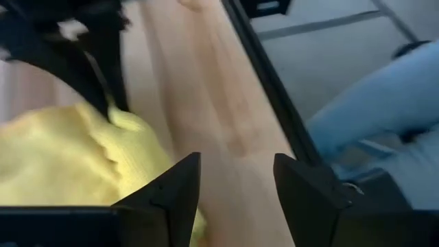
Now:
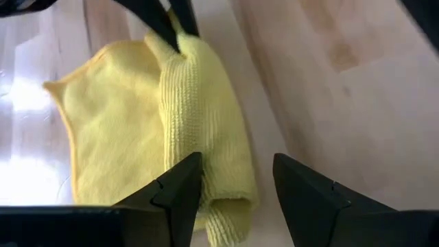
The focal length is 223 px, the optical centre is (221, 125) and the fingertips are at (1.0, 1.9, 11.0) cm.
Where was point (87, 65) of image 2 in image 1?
[4, 129]
